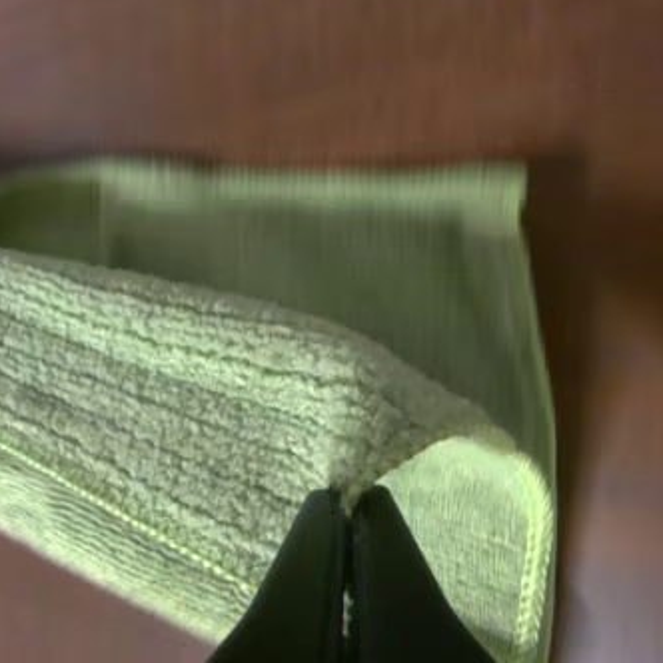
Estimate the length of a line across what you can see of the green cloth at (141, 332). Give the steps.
True size: about 14.1 cm
Endpoints: (138, 604), (143, 162)
Size in the image = sqrt((143 - 138)^2 + (604 - 162)^2) = 442 px
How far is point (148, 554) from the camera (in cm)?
18.4
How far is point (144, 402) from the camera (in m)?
0.158
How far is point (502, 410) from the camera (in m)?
0.152
